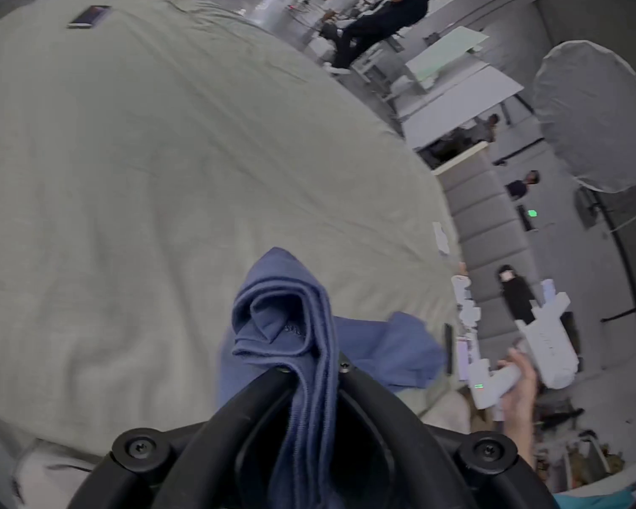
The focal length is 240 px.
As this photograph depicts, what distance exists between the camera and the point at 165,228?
239 millimetres

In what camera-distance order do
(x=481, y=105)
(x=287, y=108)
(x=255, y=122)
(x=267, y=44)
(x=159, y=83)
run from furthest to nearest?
(x=481, y=105), (x=267, y=44), (x=287, y=108), (x=255, y=122), (x=159, y=83)

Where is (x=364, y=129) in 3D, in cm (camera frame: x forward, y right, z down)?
(77.5, 16.6, -44.3)

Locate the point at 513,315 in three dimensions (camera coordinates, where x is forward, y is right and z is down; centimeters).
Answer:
(29.7, 31.4, 10.0)

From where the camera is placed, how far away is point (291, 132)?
472mm

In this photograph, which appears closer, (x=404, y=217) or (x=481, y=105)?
(x=404, y=217)

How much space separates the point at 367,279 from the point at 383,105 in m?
3.792

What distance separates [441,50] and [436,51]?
99mm

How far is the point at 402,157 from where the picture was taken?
970mm

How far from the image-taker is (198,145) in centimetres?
30.4

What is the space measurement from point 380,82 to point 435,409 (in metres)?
5.203

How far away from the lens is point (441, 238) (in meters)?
0.894

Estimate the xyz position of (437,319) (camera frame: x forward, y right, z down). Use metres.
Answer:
(0.652, 0.357, 0.198)

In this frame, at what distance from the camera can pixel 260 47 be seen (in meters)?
0.540

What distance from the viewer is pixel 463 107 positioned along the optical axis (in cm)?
224.9

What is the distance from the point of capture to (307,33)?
8.374 ft

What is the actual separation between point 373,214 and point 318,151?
203 millimetres

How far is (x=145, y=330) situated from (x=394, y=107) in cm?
450.7

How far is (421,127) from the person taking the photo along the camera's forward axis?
2799mm

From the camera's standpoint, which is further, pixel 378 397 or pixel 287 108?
pixel 287 108

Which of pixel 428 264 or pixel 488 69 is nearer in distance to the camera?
pixel 428 264

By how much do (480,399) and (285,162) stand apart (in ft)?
1.744

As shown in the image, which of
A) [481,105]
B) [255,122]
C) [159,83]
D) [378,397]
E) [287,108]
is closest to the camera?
[378,397]
